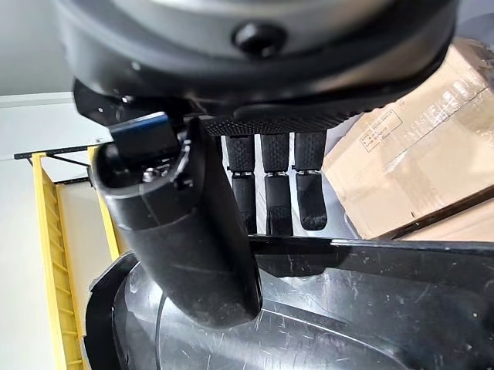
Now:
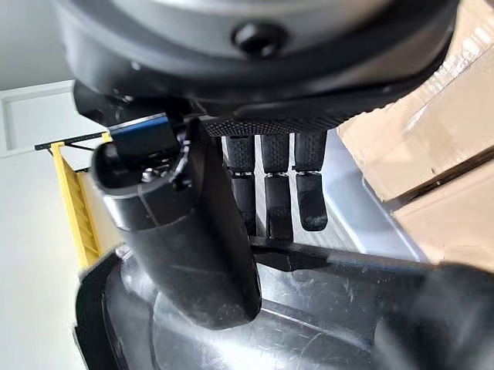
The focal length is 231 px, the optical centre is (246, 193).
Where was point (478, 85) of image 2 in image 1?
[457, 136]
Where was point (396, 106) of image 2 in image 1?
[377, 148]
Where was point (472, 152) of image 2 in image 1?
[452, 199]
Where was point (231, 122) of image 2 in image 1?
on the gripper
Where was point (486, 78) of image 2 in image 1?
[465, 130]
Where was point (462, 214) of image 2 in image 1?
hidden
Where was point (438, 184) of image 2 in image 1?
[417, 226]
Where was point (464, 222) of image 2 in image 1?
hidden
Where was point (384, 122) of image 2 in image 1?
[365, 162]
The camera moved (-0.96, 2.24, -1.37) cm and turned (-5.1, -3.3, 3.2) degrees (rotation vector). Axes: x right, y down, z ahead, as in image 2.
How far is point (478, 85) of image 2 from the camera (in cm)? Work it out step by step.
Match in image 1: (457, 136)
Lens distortion: too large to triangulate
Depth ≈ 29.8 cm
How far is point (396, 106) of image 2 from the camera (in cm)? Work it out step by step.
Match in image 1: (377, 148)
Lens distortion: small
With the camera's turn undone = (377, 148) rotated by (5.1, 3.3, -3.2) degrees = (395, 116)
Disparity in y = 116 − 106 = 10 px
Pixels from centre = 116 − 193 = -77 px
Depth = (focal length × move down − pixels from centre × move ahead) / disparity = (231 × 2.24 − (-77) × (-1.37)) / 10 = (517.44 − 105.49) / 10 = 411.95 / 10 = 41.2 cm
